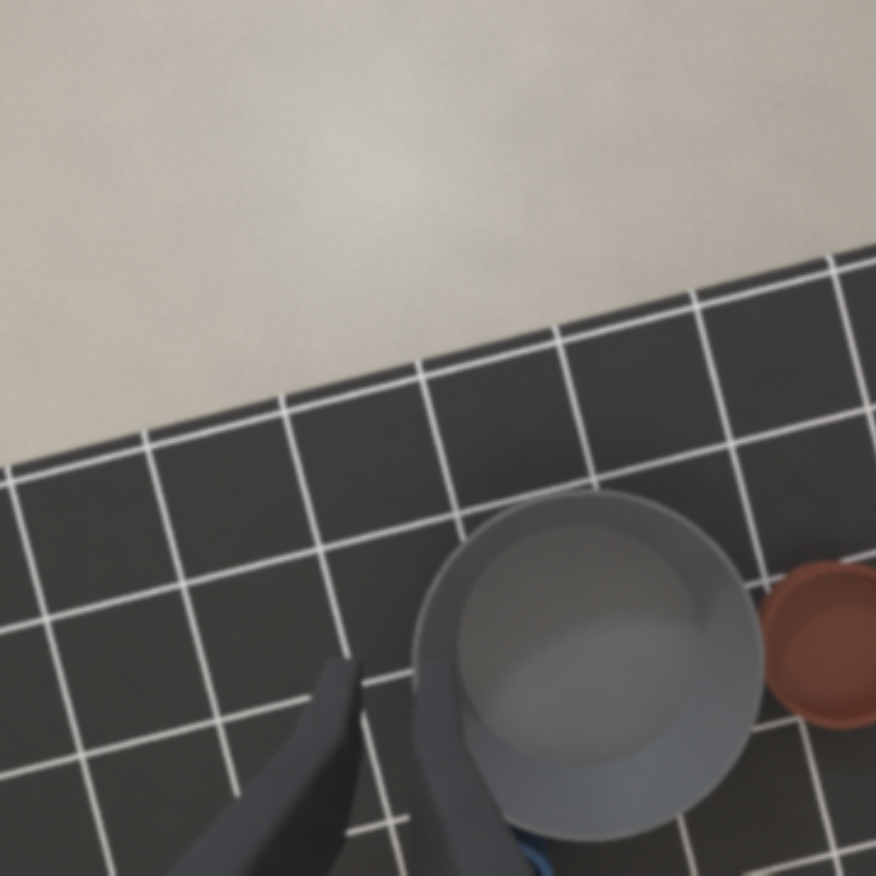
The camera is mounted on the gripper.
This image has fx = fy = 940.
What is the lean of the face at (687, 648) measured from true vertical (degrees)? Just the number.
88

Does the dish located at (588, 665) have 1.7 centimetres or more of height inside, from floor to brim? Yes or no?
Yes.

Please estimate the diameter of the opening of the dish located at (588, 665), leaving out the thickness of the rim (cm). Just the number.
12.4

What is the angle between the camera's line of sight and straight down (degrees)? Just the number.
2

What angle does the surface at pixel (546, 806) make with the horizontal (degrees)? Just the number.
65

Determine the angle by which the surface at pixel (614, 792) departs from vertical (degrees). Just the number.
27

